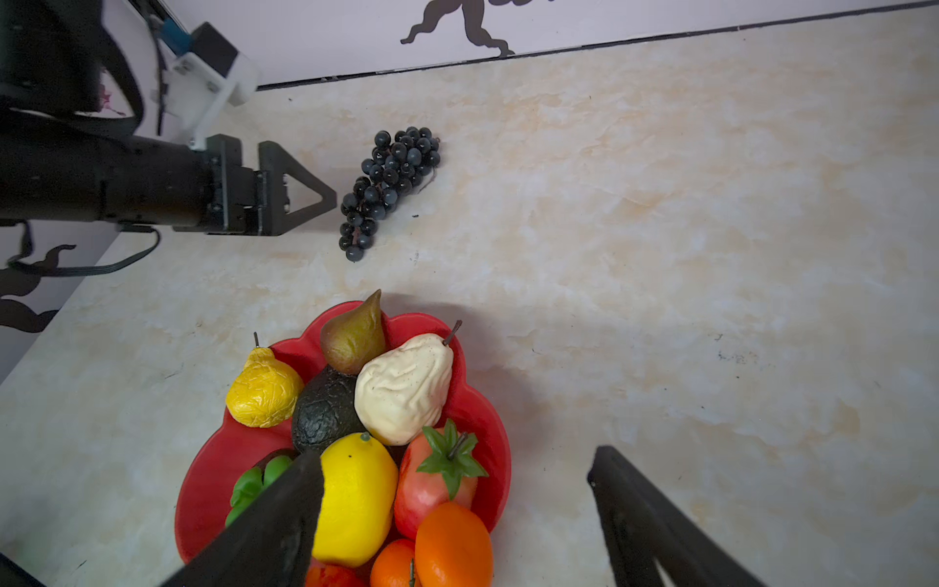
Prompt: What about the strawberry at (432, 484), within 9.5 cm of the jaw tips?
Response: No

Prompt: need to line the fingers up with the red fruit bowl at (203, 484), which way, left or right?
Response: left

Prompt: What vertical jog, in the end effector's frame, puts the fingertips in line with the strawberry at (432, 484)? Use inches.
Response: 4.3 down

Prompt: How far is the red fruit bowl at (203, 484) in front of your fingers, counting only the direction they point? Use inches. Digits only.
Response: 4.1

